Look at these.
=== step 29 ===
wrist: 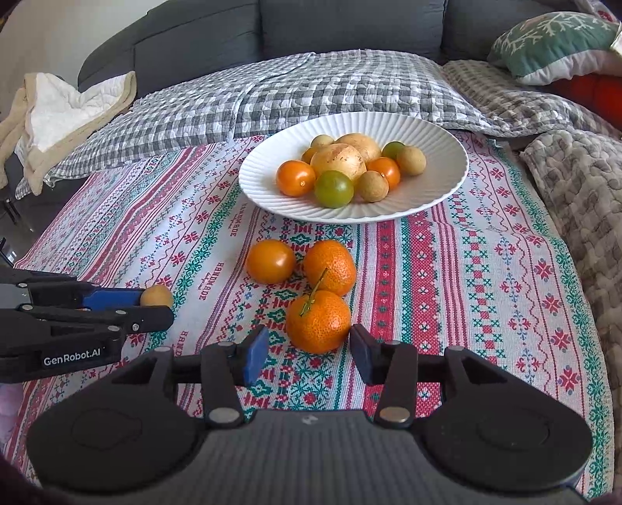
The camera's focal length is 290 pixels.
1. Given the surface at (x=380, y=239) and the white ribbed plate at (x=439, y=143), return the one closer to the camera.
the surface at (x=380, y=239)
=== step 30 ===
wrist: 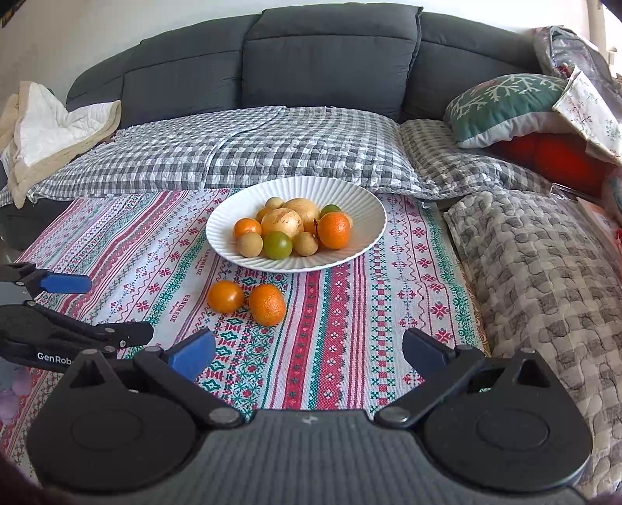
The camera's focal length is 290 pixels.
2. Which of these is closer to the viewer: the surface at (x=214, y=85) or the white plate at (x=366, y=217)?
the white plate at (x=366, y=217)
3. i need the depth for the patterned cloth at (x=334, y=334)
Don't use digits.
two hundred fifty millimetres
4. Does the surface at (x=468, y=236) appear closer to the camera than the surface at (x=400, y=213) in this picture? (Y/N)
Y
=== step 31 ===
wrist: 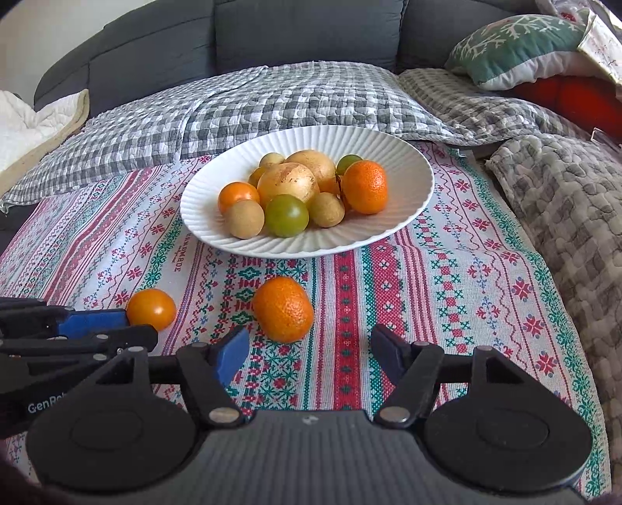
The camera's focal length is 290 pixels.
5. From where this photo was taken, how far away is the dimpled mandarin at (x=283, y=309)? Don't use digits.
one hundred fifty-one millimetres
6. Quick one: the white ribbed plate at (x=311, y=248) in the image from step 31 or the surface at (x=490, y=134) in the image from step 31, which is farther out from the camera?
the surface at (x=490, y=134) in the image from step 31
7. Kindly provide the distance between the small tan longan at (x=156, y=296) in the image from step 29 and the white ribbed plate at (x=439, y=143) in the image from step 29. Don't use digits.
two hundred eighty-six millimetres
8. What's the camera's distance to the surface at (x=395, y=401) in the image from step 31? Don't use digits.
sixty-two millimetres
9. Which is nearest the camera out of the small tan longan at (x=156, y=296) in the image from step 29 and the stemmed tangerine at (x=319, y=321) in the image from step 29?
the stemmed tangerine
